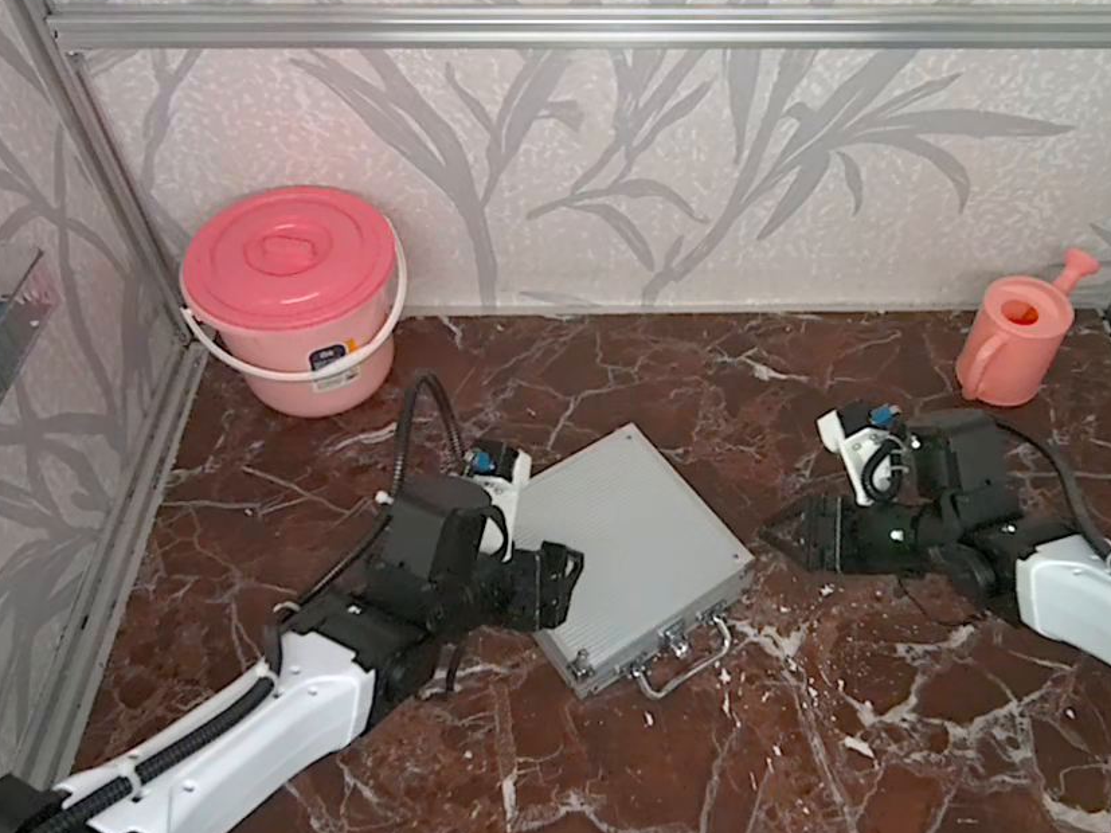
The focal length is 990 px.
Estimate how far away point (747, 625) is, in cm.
96.9
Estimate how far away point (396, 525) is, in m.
0.664
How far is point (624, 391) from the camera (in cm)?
116.6
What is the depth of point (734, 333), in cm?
121.7
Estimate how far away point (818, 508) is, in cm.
81.3
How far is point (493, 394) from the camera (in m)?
1.158
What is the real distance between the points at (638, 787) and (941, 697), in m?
0.296
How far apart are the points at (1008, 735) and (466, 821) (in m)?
0.489
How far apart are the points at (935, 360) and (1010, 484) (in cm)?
48.7
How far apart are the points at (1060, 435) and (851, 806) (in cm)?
50.4
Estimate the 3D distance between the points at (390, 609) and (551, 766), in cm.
29.3
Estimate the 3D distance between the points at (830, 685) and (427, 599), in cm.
44.4
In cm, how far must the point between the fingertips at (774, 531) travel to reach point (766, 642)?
13.0
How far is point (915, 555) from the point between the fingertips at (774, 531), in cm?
15.3
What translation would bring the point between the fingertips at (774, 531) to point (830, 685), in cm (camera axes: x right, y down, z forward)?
5.8, 14.9, 2.9
